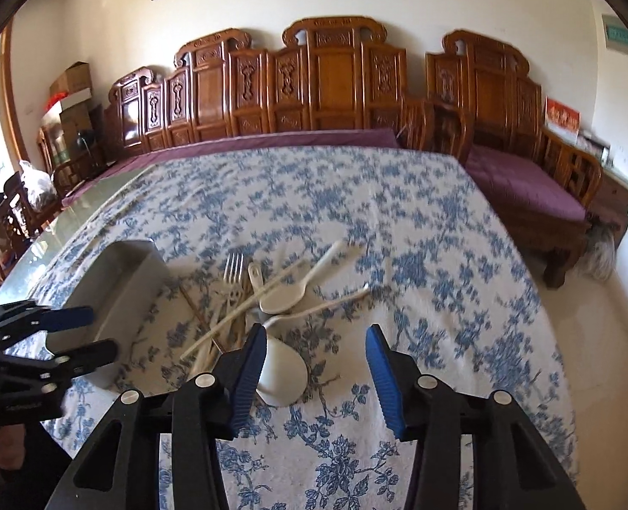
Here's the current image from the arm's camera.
Camera-to-surface at (106, 391) range? [inches] Digits only. 7.9
Please determine how far apart the surface at (106, 391) and the surface at (348, 456) are. [inches] Digits only. 10.7
From this vantage point, how far off is the surface at (348, 456)? [inches] Digits only. 6.4
Range to the surface at (234, 119)? [inches] Digits only. 49.8
Tell me the distance from the camera to the surface at (124, 199). [inches] Digits only. 22.7
How far is the surface at (333, 330) from where the picture was taken? [inches] Digits only. 10.2
